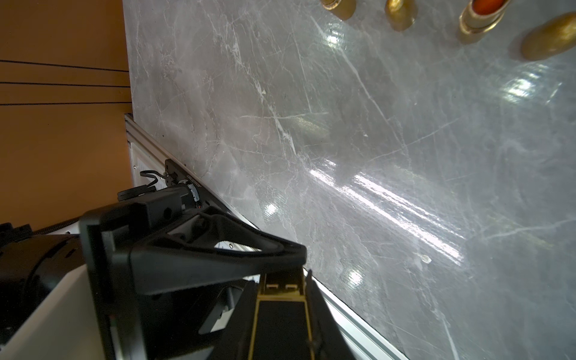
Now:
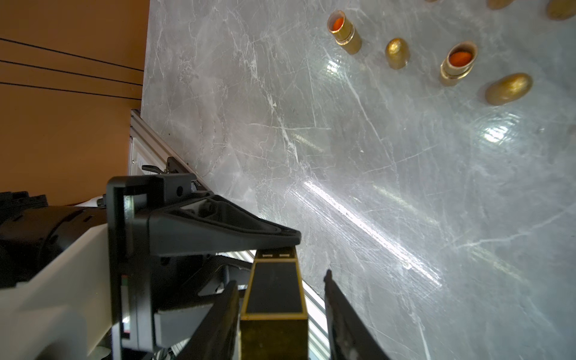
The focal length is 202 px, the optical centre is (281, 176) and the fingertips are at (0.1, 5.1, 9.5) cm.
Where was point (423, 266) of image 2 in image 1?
[445, 261]
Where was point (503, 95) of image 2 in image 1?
[549, 46]
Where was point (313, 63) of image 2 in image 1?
[301, 37]
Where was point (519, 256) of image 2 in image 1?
[566, 246]
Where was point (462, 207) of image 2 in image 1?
[492, 191]
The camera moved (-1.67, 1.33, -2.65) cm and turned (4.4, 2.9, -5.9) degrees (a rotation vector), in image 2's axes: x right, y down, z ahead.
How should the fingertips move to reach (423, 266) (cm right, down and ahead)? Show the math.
Same point in image 1: (445, 261)
Lens distortion: small
With the camera's turn undone = (445, 261) rotated by (-4.4, -2.9, 5.9) degrees = (424, 292)
Parallax in y = 292 - 266 = 26 px
Pixels from centre = 292 - 176 = 116 px
Depth = (focal length * move down - pixels from centre * move ahead) / parallax = (202 * 1.33 - 116 * (-2.65)) / 26 = (268.66 - (-307.4)) / 26 = 576.06 / 26 = 22.2 cm
Right of the camera ~ 15.6 cm
Down from the camera ~ 9.3 cm
Offset = (right, down, depth) - fingertips = (15.6, 9.3, 22.2) - (0.1, 5.1, 9.5) = (15.5, 4.2, 12.7) cm
Between the fingers? no
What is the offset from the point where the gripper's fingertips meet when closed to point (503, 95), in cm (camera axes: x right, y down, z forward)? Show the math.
Same point in image 1: (549, 46)
Lens distortion: small
With the camera's turn undone = (549, 46) rotated by (-4.4, -2.9, 5.9) degrees = (523, 98)
Parallax in x = 523 - 503 = 20 px
Pixels from centre = 523 - 281 = 242 px
Depth = (focal length * move right - pixels from centre * move ahead) / parallax = (202 * (-1.67) - 242 * (-2.65)) / 20 = (-337.34 - (-641.3)) / 20 = 303.96 / 20 = 15.2 cm
Right of the camera ~ 16.7 cm
Down from the camera ~ -5.7 cm
Offset = (right, down, depth) - fingertips = (16.7, -5.7, 15.2) - (0.1, 5.1, 9.5) = (16.6, -10.8, 5.7) cm
Between the fingers? no
